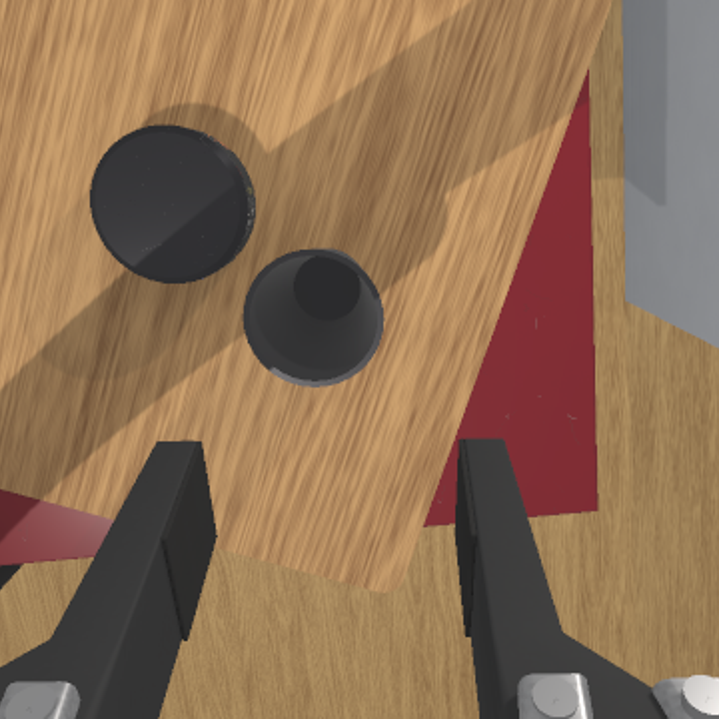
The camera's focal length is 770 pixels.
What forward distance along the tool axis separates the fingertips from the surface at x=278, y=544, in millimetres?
~279mm
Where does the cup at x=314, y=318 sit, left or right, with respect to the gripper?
Left
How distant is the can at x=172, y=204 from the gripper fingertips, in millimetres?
~329mm
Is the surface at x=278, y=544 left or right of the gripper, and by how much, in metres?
0.068m to the left
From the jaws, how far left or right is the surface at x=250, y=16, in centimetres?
6.9cm to the left
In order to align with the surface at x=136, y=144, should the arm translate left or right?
Left
